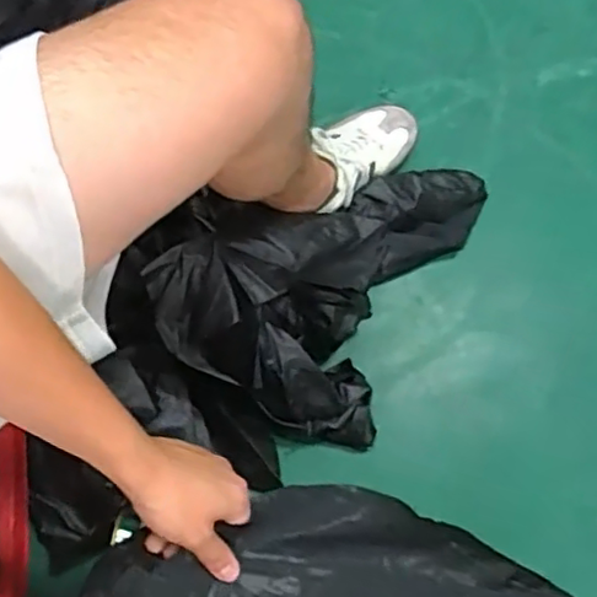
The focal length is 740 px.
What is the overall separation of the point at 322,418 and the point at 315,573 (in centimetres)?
28.1

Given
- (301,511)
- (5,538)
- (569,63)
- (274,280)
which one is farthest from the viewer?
(569,63)

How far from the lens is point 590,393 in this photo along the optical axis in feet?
3.07

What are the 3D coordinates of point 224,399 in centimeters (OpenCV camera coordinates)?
(-8.9, 11.8, 84.5)

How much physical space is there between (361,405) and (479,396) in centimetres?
14.7

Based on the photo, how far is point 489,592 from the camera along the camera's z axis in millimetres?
592

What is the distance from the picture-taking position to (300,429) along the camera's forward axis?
85.4 centimetres

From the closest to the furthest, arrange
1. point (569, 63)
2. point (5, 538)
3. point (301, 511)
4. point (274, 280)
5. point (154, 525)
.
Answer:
point (154, 525) < point (301, 511) < point (5, 538) < point (274, 280) < point (569, 63)

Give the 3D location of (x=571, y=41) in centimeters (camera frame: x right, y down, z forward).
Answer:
(36.8, -35.2, 110.0)

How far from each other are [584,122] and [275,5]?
2.348 ft

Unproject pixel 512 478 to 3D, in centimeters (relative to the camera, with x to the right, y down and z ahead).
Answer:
(24.0, 20.9, 88.6)

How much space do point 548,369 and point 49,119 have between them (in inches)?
27.68

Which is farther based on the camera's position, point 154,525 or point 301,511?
point 301,511

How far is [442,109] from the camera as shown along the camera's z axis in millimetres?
1057

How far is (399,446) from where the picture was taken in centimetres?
89.1

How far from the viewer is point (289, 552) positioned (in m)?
0.60

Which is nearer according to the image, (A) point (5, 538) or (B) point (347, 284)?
(A) point (5, 538)

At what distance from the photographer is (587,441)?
915 millimetres

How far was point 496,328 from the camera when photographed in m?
0.95

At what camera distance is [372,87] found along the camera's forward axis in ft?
3.41

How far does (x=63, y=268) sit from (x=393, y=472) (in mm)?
530

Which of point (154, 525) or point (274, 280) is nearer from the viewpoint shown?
point (154, 525)

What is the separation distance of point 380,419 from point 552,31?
2.008 feet
